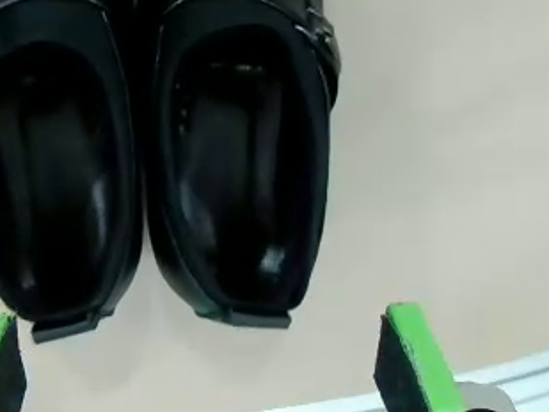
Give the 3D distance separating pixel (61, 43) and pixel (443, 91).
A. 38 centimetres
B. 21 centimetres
B. 21 centimetres
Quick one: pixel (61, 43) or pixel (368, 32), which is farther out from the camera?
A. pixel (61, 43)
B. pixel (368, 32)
B. pixel (368, 32)
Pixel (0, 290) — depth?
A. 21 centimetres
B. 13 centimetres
A. 21 centimetres
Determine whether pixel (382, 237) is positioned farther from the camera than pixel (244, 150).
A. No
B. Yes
B. Yes
